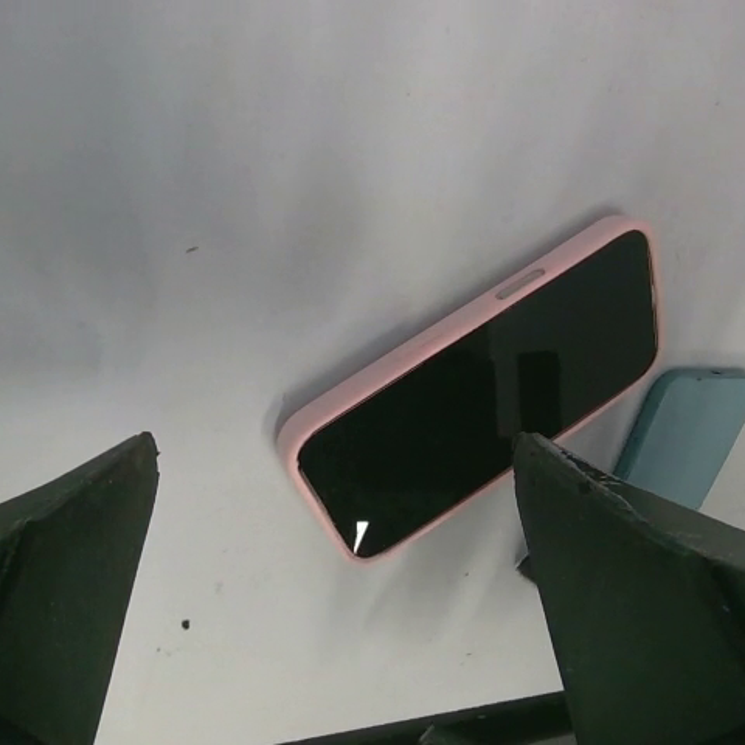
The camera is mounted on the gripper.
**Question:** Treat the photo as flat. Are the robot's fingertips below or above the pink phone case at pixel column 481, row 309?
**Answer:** below

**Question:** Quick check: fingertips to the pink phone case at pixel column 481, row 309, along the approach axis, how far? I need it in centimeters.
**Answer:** 6.2

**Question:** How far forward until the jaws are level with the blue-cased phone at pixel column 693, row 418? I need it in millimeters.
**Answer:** 83

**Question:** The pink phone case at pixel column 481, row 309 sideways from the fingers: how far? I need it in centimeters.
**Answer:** right by 4.8

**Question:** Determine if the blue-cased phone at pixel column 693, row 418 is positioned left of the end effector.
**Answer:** no

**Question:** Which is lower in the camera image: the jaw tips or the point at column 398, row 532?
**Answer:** the point at column 398, row 532

